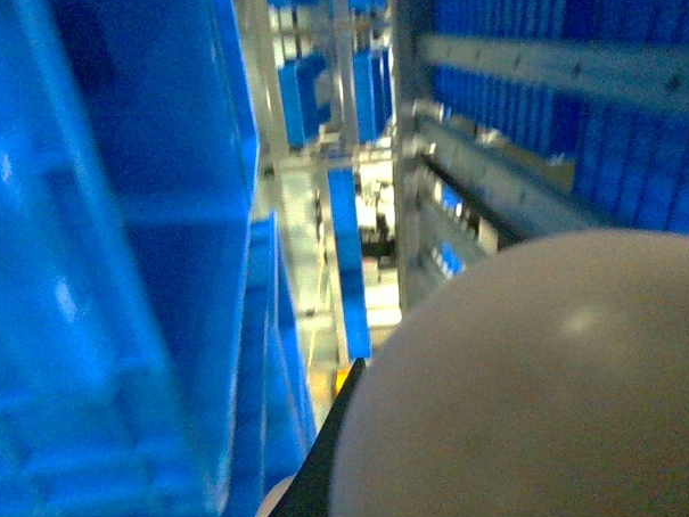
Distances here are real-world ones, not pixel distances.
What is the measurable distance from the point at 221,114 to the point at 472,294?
495 mm

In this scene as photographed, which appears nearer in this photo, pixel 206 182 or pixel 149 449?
pixel 149 449

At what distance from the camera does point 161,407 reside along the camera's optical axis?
0.606 ft

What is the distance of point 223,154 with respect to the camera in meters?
0.53

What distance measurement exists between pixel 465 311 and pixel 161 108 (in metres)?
0.51

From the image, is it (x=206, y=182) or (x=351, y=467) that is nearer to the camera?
(x=351, y=467)

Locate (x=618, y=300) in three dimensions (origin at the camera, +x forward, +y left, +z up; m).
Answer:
(0.061, -0.038, -0.006)

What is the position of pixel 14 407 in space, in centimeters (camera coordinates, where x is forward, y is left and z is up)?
(17.5, 12.6, -5.7)

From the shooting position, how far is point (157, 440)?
7.70 inches

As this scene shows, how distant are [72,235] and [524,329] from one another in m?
0.14

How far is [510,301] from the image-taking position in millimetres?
68

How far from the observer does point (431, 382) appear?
0.216ft

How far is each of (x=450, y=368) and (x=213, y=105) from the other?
0.50 m

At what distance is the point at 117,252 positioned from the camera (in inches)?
5.99

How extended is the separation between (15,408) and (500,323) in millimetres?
190

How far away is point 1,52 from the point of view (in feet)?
0.41

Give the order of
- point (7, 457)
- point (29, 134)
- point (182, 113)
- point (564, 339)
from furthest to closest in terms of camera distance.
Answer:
point (182, 113) → point (7, 457) → point (29, 134) → point (564, 339)

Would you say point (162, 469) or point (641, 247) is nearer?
point (641, 247)

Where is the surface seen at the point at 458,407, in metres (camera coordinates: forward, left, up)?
(0.062, -0.015, -0.020)

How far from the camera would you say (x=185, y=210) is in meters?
0.55

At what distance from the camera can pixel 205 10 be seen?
0.46 meters

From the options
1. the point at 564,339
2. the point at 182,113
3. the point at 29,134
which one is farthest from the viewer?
the point at 182,113
